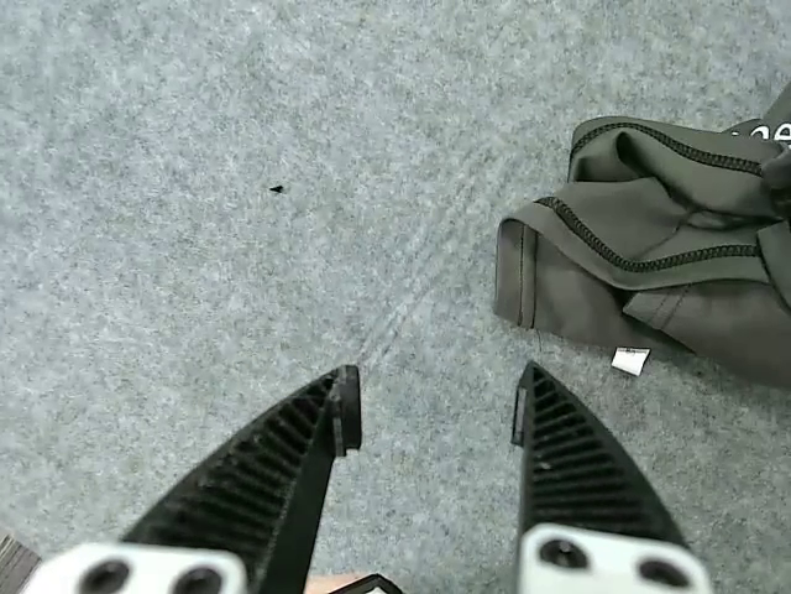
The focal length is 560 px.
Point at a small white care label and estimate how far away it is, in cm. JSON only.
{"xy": [630, 359], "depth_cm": 26.6}
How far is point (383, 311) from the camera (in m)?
0.272
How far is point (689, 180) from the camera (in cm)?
22.6
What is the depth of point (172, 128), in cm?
27.8
